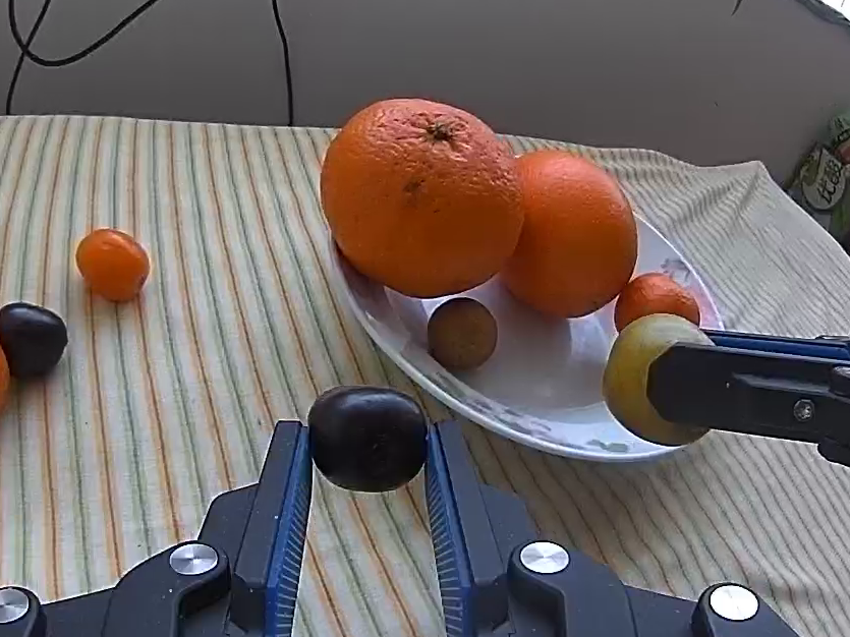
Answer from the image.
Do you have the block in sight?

no

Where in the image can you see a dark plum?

369,439

